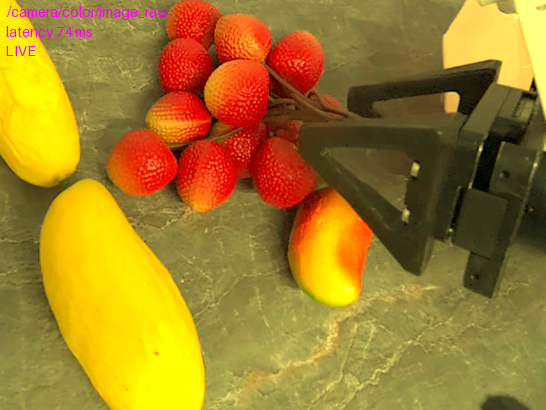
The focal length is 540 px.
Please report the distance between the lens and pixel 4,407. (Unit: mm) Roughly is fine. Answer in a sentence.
It's roughly 258 millimetres from the lens.

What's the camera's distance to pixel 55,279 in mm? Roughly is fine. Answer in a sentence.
The depth is 254 millimetres.

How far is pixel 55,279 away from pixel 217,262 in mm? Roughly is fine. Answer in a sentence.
That's roughly 111 millimetres.

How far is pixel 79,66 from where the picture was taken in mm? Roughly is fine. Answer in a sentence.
Pixel 79,66 sits about 336 millimetres away.

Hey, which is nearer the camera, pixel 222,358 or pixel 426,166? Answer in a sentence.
Pixel 426,166 sits closer.

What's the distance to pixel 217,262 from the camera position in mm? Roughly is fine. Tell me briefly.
Roughly 341 millimetres from the viewpoint.

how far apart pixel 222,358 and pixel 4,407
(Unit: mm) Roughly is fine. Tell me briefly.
118 millimetres or so.

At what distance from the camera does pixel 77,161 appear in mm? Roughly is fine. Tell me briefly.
289 millimetres, roughly.

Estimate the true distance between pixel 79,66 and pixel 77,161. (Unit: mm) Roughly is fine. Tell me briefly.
Straight line: 80 millimetres.

